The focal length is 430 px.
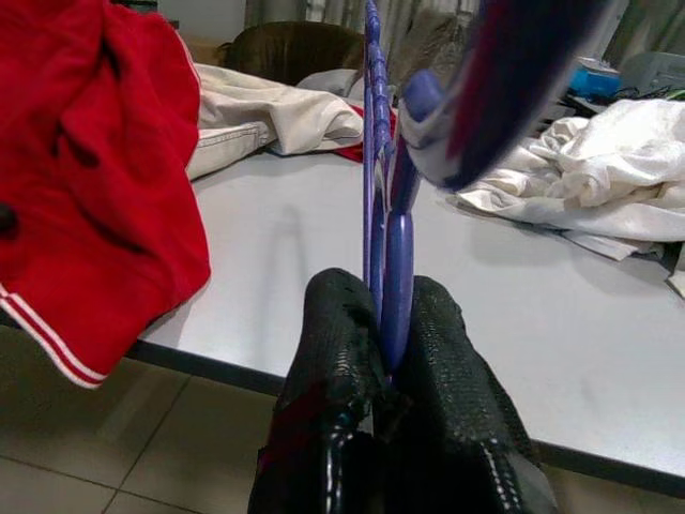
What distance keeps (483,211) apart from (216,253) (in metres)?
0.274

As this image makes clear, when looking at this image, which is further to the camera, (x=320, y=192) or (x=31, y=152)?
(x=320, y=192)

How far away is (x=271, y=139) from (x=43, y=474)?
2.594ft

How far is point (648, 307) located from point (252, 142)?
37.7 cm

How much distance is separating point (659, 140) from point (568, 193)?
0.099 metres

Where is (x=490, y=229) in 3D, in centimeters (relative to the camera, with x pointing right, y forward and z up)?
(14.0, 41.1, 2.2)

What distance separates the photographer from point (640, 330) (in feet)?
1.012

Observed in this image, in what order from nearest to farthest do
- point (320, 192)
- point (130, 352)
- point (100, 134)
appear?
point (130, 352) → point (100, 134) → point (320, 192)

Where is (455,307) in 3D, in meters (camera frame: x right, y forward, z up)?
(0.020, 0.078, -0.010)

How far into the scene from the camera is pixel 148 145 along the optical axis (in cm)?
26.7

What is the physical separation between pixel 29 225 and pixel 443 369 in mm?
261

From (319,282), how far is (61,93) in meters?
0.272

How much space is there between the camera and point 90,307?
0.697ft

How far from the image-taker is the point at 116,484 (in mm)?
810

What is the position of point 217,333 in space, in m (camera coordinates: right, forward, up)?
(-0.067, 0.236, -0.043)

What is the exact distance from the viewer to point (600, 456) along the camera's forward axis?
20.9cm

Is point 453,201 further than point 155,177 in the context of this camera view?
Yes

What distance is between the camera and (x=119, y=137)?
271 mm

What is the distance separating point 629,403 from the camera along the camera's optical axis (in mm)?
244

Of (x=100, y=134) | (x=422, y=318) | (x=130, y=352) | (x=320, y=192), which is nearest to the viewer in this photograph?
(x=422, y=318)

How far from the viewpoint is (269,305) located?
263 millimetres

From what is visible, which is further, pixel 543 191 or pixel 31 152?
pixel 543 191

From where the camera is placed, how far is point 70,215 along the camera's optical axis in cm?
24.8
